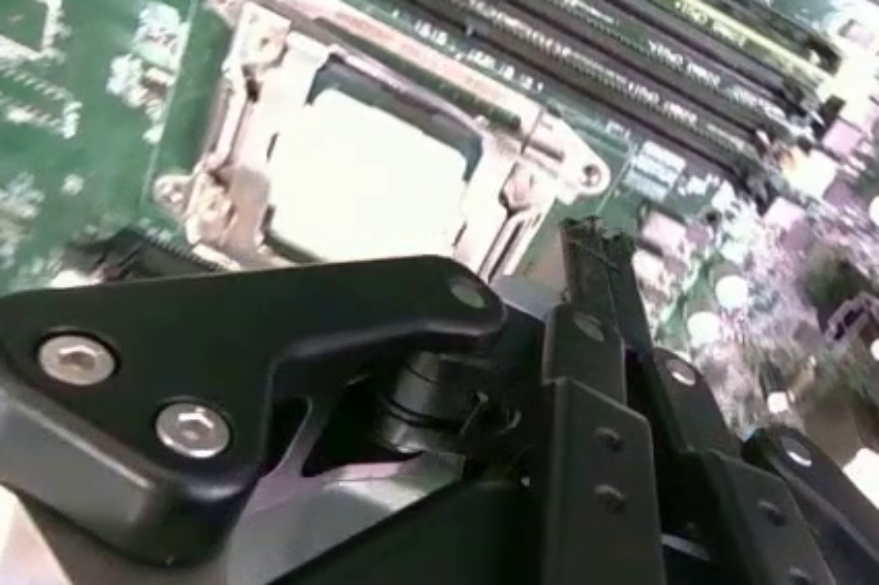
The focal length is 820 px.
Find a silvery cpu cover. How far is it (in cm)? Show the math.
Pixel: (243, 143)
Opposite edges: (215, 111), (573, 200)
Size in pixels = √((573 - 215)² + (200 - 111)²) = 369 px
True size ≈ 8.9 cm
Distance = focal length · true size / size in pixels = 820 · 8.9 / 369 = 19.8 cm
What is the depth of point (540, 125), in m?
0.193
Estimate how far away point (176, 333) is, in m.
0.081
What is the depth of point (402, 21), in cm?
18.4
